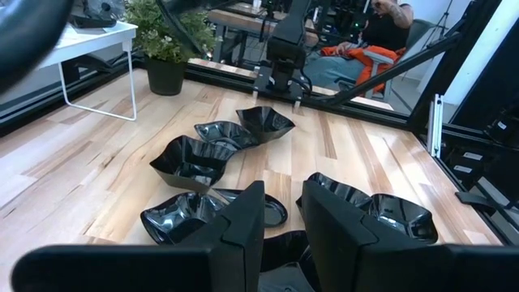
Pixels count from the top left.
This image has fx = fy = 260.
What is the current distance between the fingertips and the black plate located at 190,165?
The black plate located at 190,165 is located 12 in from the end effector's fingertips.

